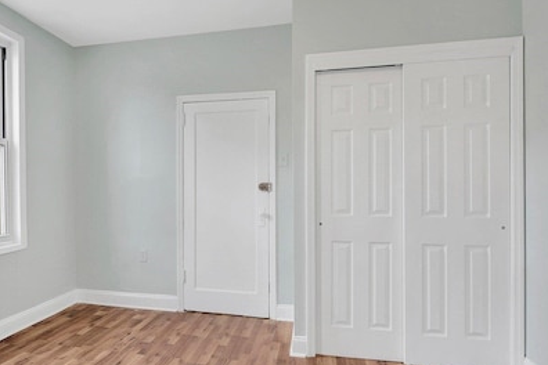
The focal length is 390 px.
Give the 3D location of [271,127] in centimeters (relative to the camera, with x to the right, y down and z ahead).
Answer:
(-5, -52, 378)

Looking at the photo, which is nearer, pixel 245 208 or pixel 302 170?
pixel 302 170

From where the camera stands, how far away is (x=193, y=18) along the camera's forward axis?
3.53 metres

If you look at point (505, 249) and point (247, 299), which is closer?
point (505, 249)

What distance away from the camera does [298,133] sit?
10.1 feet

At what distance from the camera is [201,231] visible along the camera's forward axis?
3866 millimetres

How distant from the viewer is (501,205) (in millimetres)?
2879

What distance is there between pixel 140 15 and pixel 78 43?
3.40ft

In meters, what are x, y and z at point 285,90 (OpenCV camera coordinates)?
(0.08, -0.87, 3.81)

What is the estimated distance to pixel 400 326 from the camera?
2.95 m

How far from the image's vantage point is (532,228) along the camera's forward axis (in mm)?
2779

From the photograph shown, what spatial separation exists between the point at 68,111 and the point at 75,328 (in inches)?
86.7

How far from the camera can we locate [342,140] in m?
3.01

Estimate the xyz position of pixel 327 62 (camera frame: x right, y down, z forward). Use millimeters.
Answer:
(360, -872, 2988)

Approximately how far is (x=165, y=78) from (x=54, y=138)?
1278 mm

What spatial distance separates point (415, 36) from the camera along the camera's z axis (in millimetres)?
2968

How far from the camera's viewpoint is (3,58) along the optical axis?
10.2 feet

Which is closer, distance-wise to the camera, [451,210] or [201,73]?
[451,210]

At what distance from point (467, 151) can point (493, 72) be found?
54cm

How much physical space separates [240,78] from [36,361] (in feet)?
9.76

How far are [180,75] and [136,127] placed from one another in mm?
713
